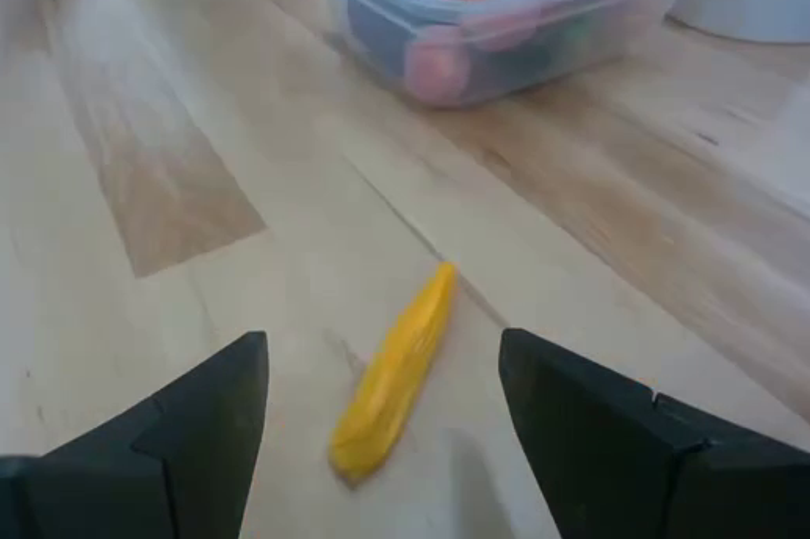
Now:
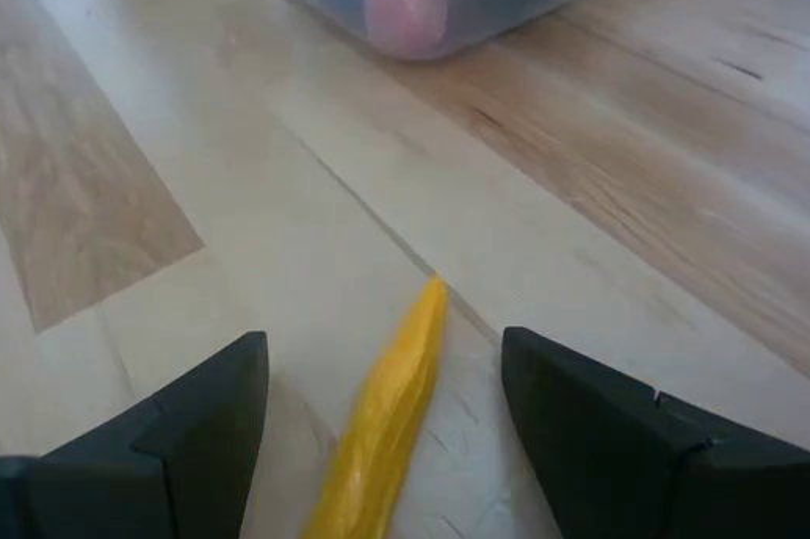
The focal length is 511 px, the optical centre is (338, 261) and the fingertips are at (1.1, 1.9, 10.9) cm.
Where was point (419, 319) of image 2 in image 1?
[434, 290]
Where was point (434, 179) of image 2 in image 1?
[454, 198]
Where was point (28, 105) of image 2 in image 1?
[126, 114]
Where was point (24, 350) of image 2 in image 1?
[127, 290]
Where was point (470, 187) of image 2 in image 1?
[483, 206]
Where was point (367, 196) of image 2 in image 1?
[398, 205]
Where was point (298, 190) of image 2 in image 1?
[343, 195]
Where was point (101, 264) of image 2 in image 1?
[187, 233]
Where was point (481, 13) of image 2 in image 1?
[498, 74]
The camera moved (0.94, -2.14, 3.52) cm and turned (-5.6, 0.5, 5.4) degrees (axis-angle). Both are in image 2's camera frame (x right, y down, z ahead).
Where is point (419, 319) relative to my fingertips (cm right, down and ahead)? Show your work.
Match in image 1: (434, 290)
Lens distortion: small
Corrected for the turn = (434, 290) rotated by (5.6, -0.5, -5.4) degrees = (429, 231)
Shift in y = 231 − 319 = -88 px
Pixels from centre = 231 − 261 = -30 px
Depth = (focal length × move down − pixels from centre × move ahead) / shift = (511 × (-2.14) − (-30) × 3.52) / (-88) = (-1093.54 − (-105.6)) / (-88) = -987.94 / (-88) = 11.2 cm
Right of the camera = (x − centre x) × depth / focal length = (419 − 338) × 11.2 / 511 = 1.8 cm
Down from the camera = (y − centre y) × depth / focal length = (319 − 261) × 11.2 / 511 = 1.3 cm
From the fingertips = (right, down, depth) − fingertips = (1.8, 1.3, 11.2) − (1.1, 1.9, 10.9) = (0.7, -0.6, 0.3) cm
Is that point where the fingertips would close? yes
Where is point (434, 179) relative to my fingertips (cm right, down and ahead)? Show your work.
Match in image 1: (454, 198)
Lens distortion: small
Corrected for the turn = (454, 198) rotated by (5.6, -0.5, -5.4) degrees = (442, 136)
Shift in y = 136 − 179 = -43 px
Pixels from centre = 136 − 261 = -125 px
Depth = (focal length × move down − pixels from centre × move ahead) / shift = (511 × (-2.14) − (-125) × 3.52) / (-43) = (-1093.54 − (-440)) / (-43) = -653.54 / (-43) = 15.2 cm
Right of the camera = (x − centre x) × depth / focal length = (434 − 338) × 15.2 / 511 = 2.9 cm
Down from the camera = (y − centre y) × depth / focal length = (179 − 261) × 15.2 / 511 = -2.4 cm
From the fingertips = (right, down, depth) − fingertips = (2.9, -2.4, 15.2) − (1.1, 1.9, 10.9) = (1.8, -4.3, 4.3) cm
Is that point where the fingertips would close? no
